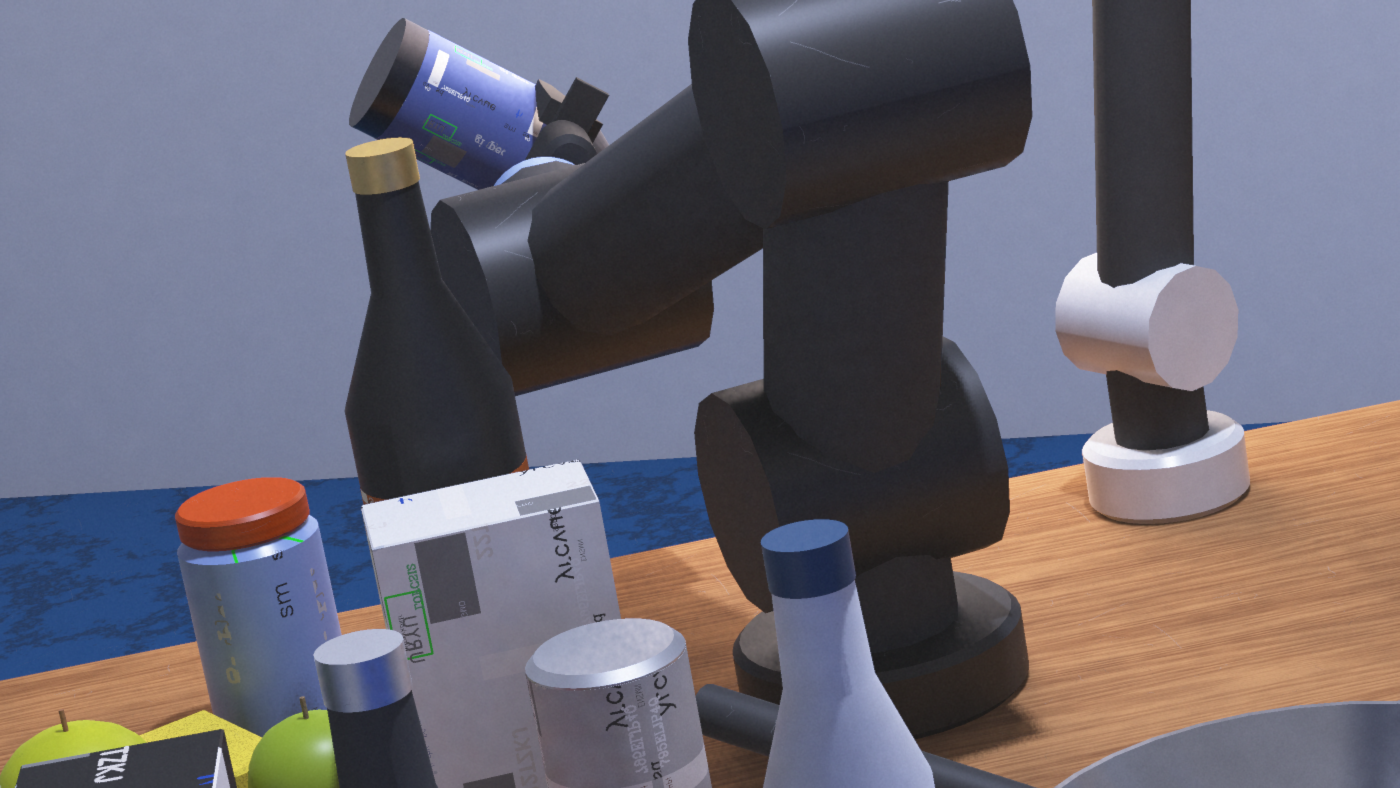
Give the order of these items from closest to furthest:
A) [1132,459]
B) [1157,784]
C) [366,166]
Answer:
[1157,784], [366,166], [1132,459]

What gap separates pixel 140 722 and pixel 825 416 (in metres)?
0.432

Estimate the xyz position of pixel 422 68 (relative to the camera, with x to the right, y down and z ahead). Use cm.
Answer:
(-15.4, -18.0, 201.6)

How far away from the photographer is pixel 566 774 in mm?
1463

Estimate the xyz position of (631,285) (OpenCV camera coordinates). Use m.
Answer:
(-0.032, -0.051, 1.705)

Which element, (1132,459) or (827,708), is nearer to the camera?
(827,708)

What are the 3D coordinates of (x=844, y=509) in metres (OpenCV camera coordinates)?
(0.064, 0.051, 1.615)

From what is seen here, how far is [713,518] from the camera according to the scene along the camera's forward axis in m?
1.695

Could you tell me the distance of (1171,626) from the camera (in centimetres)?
171.8

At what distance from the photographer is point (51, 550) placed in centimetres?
466.5

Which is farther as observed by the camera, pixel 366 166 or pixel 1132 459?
pixel 1132 459

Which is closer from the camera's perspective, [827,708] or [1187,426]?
[827,708]

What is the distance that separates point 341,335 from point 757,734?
320.8cm

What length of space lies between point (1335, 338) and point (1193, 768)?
9.394ft

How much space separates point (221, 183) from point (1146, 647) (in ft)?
10.161

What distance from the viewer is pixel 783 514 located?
1606 mm

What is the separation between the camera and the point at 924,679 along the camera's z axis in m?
1.630

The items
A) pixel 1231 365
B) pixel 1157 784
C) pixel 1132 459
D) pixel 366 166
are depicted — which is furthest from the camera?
pixel 1231 365

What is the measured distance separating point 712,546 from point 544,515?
41.9 cm

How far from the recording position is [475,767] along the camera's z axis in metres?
1.545

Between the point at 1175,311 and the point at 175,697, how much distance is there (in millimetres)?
542

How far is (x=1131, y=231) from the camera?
5.989 feet

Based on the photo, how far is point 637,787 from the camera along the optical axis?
1.457 m
